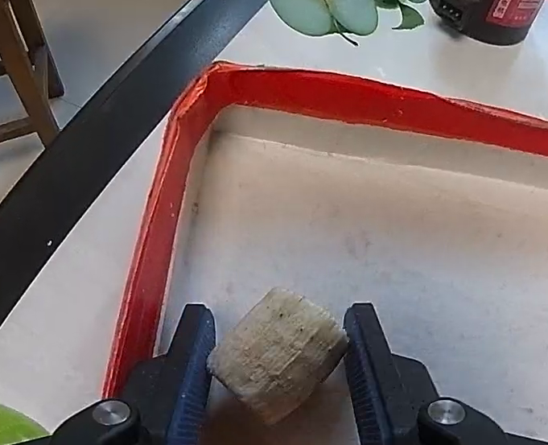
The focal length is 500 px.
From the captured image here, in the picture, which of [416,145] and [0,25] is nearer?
[416,145]

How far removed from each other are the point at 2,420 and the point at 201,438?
0.177 feet

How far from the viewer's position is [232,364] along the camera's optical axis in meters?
0.107

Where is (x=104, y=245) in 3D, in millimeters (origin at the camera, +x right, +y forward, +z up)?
(-48, 135, -7)

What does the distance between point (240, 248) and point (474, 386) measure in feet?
0.261

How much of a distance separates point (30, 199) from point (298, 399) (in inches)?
4.00

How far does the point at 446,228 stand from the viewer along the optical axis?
0.498 feet

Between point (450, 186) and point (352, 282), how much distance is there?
0.050m

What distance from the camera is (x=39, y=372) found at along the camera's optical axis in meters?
0.119

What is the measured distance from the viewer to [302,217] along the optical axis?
0.487 ft

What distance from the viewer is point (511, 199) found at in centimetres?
15.9

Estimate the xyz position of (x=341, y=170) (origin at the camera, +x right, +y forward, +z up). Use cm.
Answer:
(2.2, 15.7, 1.7)

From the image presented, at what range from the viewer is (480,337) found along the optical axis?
0.449 feet

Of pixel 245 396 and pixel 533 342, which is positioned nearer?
pixel 245 396

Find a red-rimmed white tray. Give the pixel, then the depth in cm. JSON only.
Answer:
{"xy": [415, 110], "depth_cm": 14.2}

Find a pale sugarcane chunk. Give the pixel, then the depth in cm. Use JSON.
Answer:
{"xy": [278, 364], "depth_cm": 10.5}

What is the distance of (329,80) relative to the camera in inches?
5.32

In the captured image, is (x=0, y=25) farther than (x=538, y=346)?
Yes

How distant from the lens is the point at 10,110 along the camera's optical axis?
109.4cm
